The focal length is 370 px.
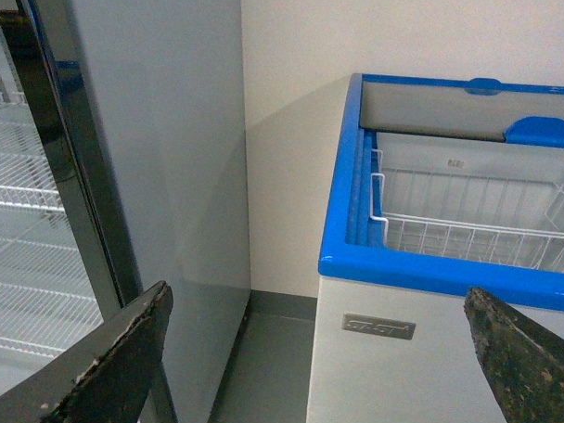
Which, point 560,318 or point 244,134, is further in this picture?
point 244,134

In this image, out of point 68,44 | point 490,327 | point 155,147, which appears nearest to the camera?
point 490,327

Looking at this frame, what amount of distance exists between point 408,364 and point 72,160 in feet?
1.27

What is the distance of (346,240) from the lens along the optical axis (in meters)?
0.34

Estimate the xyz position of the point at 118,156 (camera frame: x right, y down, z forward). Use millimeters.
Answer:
(-174, -58, 394)

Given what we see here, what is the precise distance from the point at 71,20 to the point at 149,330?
32.4 cm

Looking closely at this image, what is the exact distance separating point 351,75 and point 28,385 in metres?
0.80

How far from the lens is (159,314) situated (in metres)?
0.09

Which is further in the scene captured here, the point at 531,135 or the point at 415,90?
the point at 415,90

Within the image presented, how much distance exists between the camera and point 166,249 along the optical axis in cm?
53.6

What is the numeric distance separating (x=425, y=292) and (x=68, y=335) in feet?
2.59

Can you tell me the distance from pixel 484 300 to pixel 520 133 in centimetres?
51.0

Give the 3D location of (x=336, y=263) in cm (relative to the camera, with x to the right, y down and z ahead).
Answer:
(4.7, 4.6, 32.3)

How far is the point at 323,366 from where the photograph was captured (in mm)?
395

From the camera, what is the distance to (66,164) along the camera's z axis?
34.7cm

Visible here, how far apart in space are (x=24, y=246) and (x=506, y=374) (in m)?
1.14

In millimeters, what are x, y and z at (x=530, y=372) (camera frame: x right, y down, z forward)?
(52, 34, 76)

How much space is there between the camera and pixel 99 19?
34.0cm

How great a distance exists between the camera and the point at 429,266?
1.053 ft

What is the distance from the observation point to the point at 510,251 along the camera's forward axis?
26.31 inches

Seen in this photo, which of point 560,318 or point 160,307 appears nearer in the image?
point 160,307

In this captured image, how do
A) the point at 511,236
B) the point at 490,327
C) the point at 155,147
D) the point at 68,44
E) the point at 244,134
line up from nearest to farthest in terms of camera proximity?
the point at 490,327 < the point at 68,44 < the point at 155,147 < the point at 511,236 < the point at 244,134

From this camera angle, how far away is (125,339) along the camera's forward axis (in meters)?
0.07
